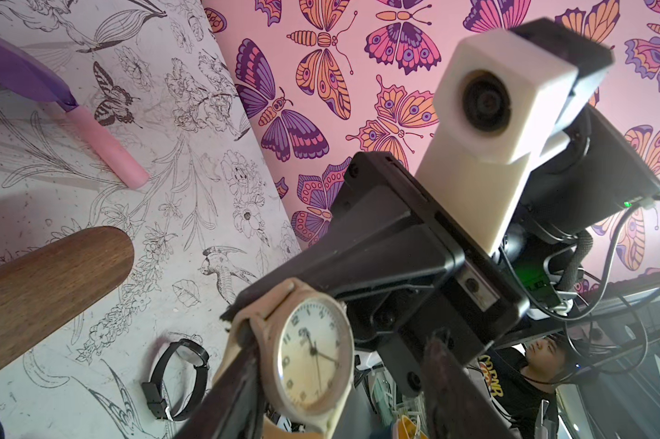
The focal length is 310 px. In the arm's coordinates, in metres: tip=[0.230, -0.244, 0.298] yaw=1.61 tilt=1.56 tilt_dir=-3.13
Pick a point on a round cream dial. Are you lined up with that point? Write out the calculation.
Round cream dial: pixel (311, 353)
Where the gripper would land if it went straight down: (347, 355)
Error right in the image ≈ -0.009 m
Error up in the image ≈ -0.003 m
Image right, in the arm's axes = (cos(yaw), sin(yaw)) = (cos(1.61), sin(1.61)) = (-0.039, 0.999)
Image up, in the arm's axes = (-sin(yaw), cos(yaw)) = (-0.999, -0.039)
Move = error right × image right + error up × image up = -0.009 × (-0.039, 0.999) + (-0.003) × (-0.999, -0.039) = (0.003, -0.009) m
Goal = tip + move = (0.230, -0.244) + (0.003, -0.009) = (0.233, -0.253) m
Distance to move = √(0.003² + (-0.009)²) = 0.009 m
Lined up (within 0.02 m)? 0.009 < 0.02, so yes
